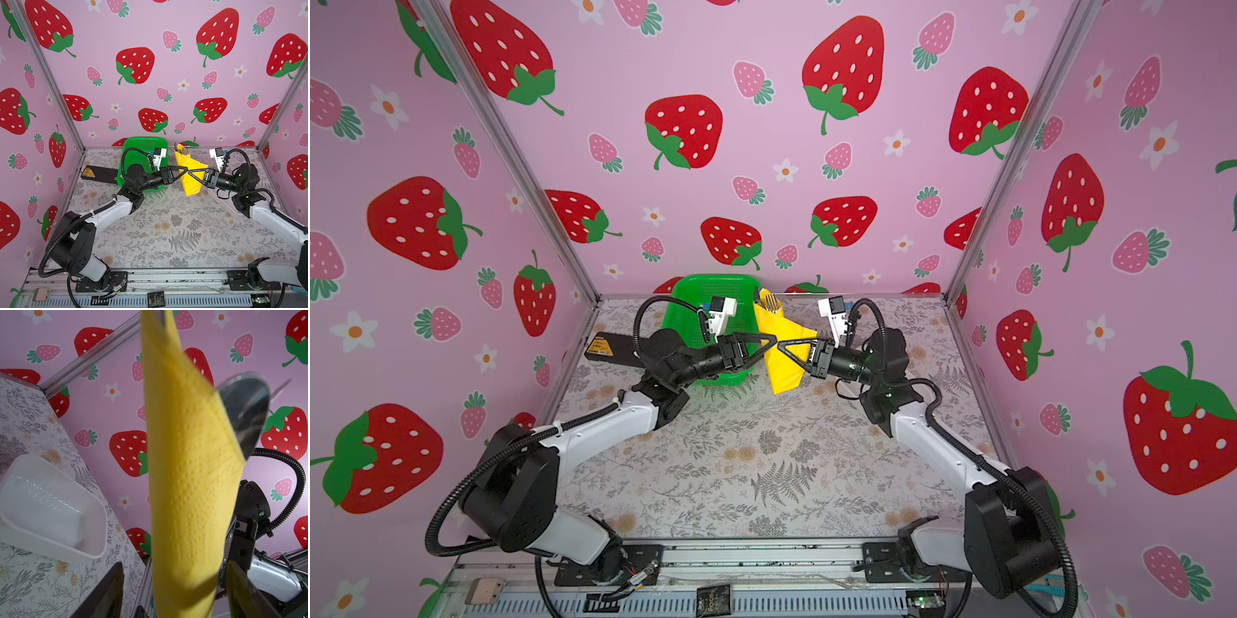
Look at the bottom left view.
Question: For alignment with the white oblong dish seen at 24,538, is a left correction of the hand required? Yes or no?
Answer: yes

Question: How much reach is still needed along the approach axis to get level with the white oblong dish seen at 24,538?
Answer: 15.0 centimeters

